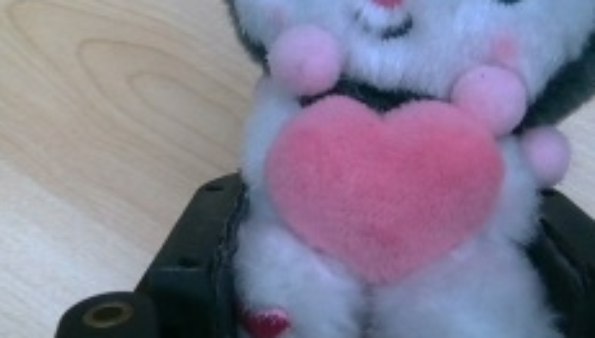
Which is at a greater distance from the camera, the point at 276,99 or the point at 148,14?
The point at 148,14.
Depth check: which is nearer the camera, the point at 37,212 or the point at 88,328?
The point at 88,328.
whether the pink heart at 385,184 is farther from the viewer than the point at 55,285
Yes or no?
No.
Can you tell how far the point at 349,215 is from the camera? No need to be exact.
About 8 cm.
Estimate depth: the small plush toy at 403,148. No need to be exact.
About 8 cm.
